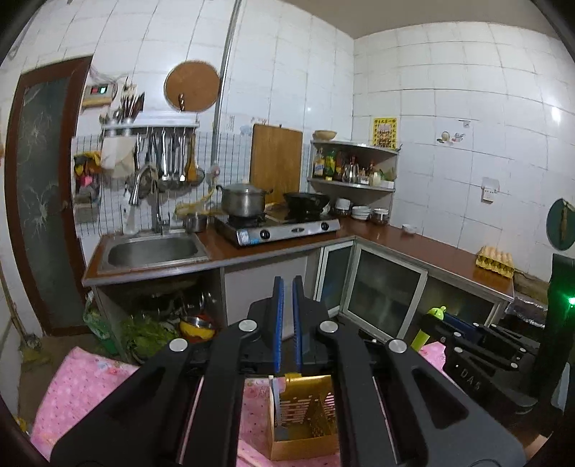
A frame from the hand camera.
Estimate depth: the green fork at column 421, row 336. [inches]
6.8 inches
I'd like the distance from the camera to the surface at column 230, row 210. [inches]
45.1 inches
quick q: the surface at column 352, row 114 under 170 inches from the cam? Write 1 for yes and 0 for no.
1
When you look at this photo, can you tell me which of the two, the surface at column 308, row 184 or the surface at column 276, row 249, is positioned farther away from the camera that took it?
the surface at column 308, row 184
